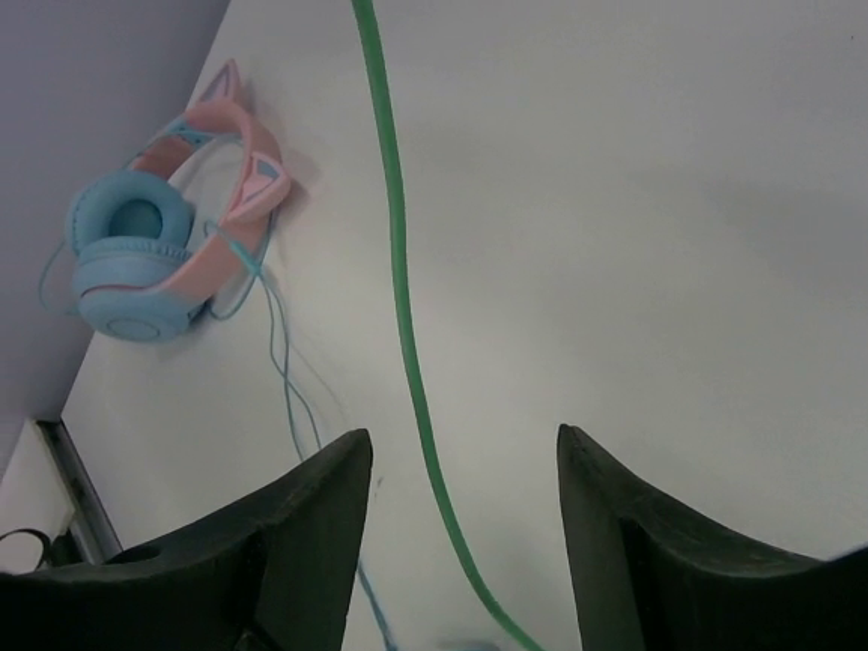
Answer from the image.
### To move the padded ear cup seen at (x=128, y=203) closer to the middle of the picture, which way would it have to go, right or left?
right

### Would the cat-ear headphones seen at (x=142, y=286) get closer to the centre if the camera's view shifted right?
no

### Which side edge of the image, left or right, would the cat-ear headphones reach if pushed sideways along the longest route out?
right

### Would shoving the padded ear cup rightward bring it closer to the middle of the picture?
yes

